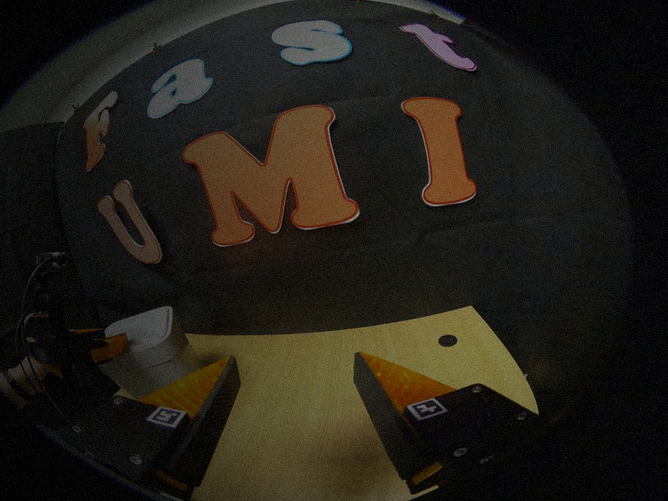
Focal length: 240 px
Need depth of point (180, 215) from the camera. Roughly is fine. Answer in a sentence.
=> Its depth is about 51 centimeters.
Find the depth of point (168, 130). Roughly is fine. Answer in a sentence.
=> Point (168, 130) sits about 41 centimeters away.
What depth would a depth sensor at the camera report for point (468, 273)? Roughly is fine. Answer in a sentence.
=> Point (468, 273) sits about 61 centimeters away.
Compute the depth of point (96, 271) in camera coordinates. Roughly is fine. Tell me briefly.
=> Roughly 53 centimeters.
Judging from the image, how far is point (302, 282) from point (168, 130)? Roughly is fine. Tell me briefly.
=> Around 59 centimeters, point to point.
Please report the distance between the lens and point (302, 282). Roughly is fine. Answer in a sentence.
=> It's about 60 centimeters away.
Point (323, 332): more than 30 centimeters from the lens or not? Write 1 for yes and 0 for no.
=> 1
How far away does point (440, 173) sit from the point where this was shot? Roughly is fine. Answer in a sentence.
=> Its depth is about 49 centimeters.
